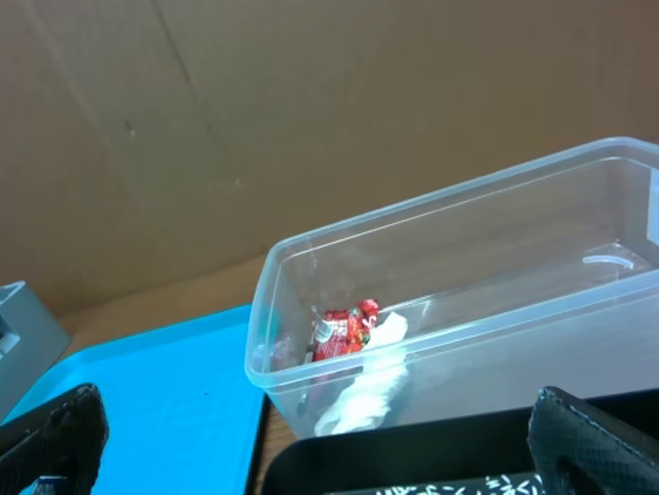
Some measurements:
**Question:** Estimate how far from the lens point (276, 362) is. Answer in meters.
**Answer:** Roughly 0.307m.

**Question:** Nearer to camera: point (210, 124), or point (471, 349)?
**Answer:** Point (471, 349).

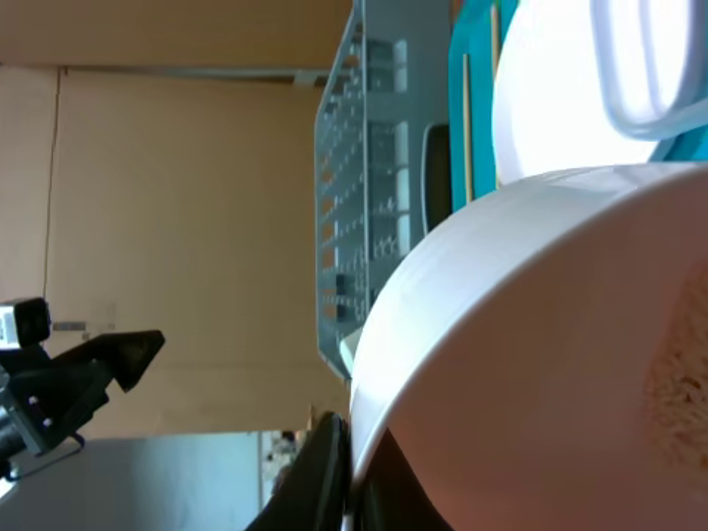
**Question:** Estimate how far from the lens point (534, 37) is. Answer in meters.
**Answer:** Roughly 0.368m.

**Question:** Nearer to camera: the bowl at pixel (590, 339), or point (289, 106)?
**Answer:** The bowl at pixel (590, 339).

